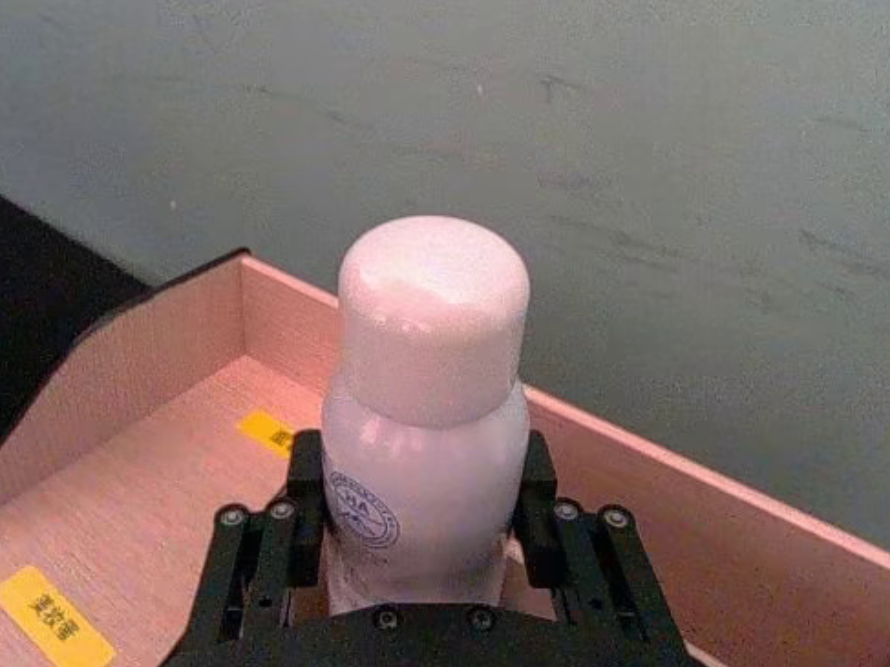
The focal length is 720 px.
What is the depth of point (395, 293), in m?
0.115
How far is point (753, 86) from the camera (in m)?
0.247
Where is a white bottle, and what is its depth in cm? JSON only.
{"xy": [423, 430], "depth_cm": 12.4}
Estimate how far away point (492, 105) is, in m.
0.316
